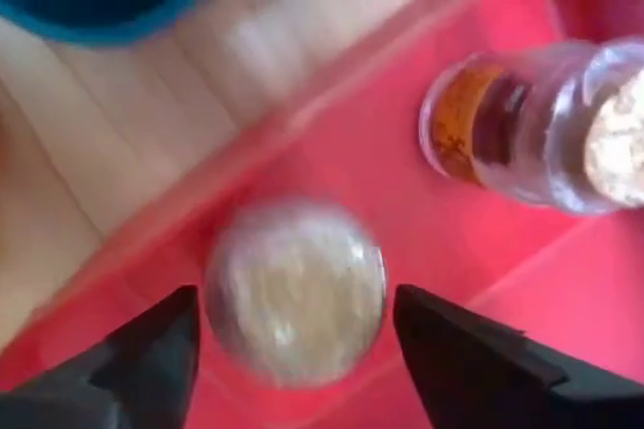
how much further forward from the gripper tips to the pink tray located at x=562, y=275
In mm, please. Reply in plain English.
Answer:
Looking down the gripper's axis, the fingertips are behind the pink tray located at x=562, y=275 by 53 millimeters.
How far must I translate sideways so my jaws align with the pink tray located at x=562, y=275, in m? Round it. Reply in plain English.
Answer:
Seen from the wrist camera, the pink tray located at x=562, y=275 is offset from the fingertips by 0.11 meters to the right.
